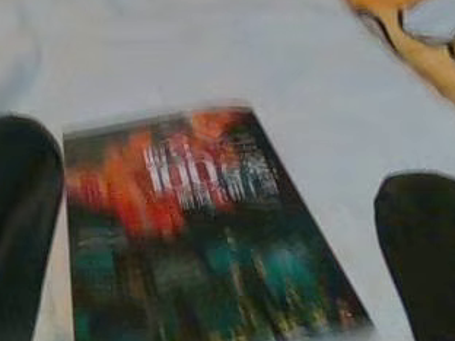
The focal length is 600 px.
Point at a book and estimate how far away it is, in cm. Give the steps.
Position in the image: (200, 242)
Endpoints: (71, 255), (313, 218)
Span in pixels = sqrt((313 - 71)^2 + (255 - 218)^2) = 245 px
True span: about 13.7 cm
Distance from the camera = focal length * true span / span in pixels = 600 * 13.7 / 245 = 33.6 cm
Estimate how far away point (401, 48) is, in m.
0.527
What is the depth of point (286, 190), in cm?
36.1
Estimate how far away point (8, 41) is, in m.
0.554
